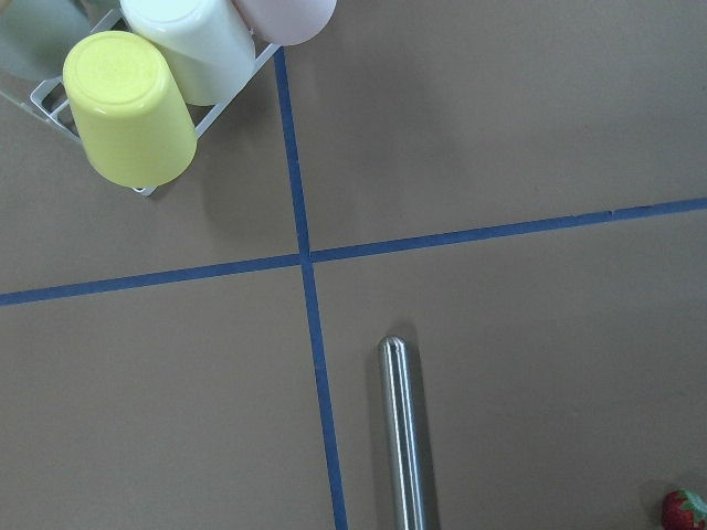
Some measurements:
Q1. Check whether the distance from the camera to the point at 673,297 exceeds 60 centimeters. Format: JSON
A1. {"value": false}

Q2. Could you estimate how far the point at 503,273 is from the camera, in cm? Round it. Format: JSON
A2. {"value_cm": 44}

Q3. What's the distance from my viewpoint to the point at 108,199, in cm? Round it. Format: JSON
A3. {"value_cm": 44}

